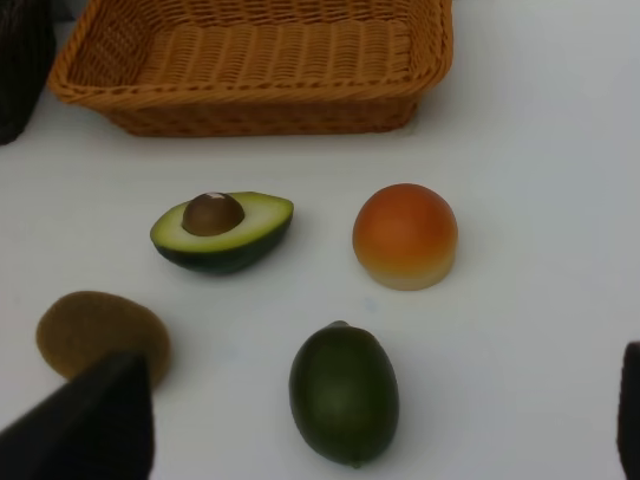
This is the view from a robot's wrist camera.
If a perception system reported the brown kiwi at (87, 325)'s side relative to the gripper in the camera view without error, which side would it report, left or right?
left
Approaching the avocado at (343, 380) to sweep it over to the brown kiwi: come at it from the right or left, in camera terms?
right
